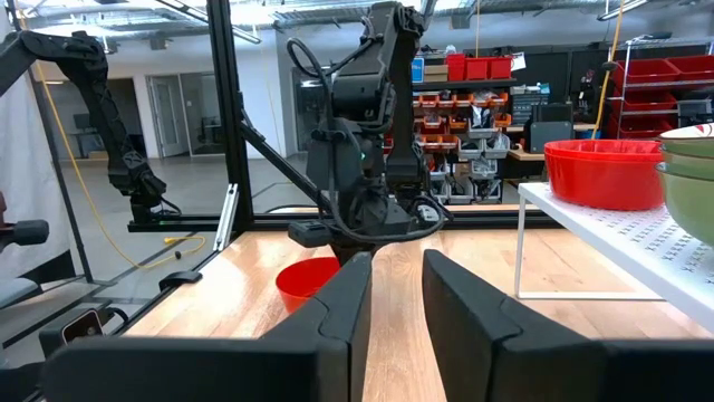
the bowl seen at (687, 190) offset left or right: 177 mm right
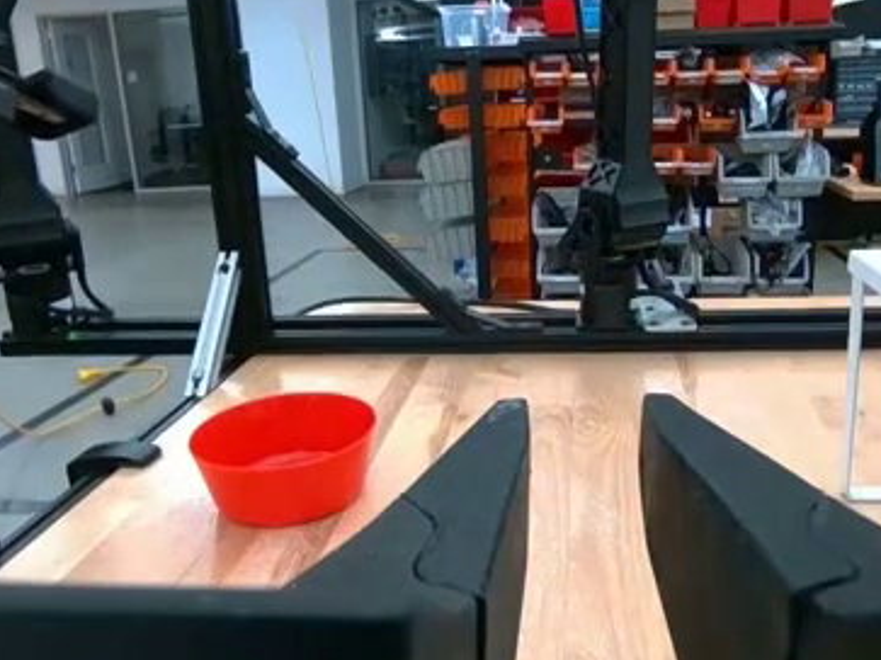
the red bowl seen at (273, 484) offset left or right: 144 mm left
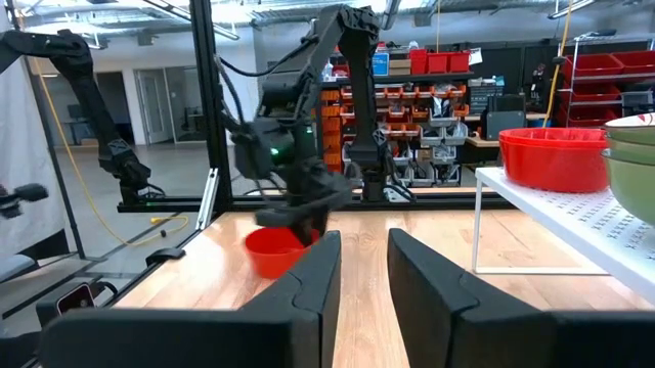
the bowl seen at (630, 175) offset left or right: 177 mm right
